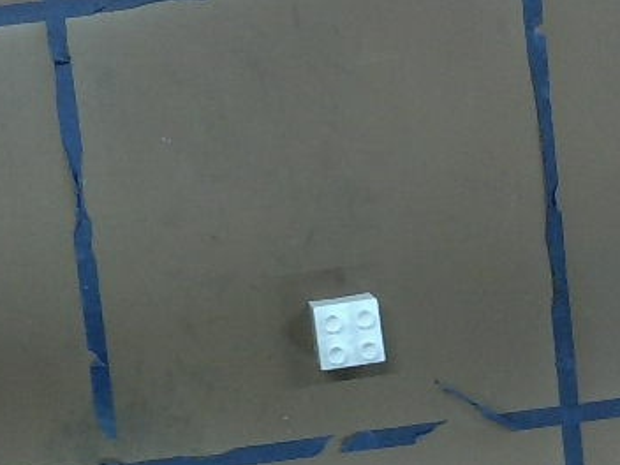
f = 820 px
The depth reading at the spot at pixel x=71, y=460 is 0.410m.
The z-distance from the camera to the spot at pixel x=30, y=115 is 0.397m.
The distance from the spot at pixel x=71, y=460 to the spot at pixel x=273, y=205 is 0.166m.
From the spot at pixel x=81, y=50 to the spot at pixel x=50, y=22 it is 0.021m.
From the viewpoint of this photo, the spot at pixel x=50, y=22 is 0.395m away.
